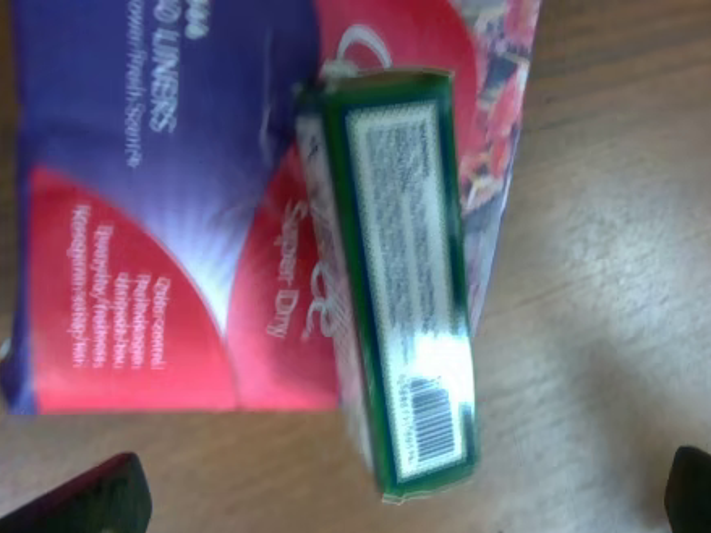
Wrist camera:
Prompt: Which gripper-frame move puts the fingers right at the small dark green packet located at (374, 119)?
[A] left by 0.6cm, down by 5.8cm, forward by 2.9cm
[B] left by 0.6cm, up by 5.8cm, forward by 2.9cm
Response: [B] left by 0.6cm, up by 5.8cm, forward by 2.9cm

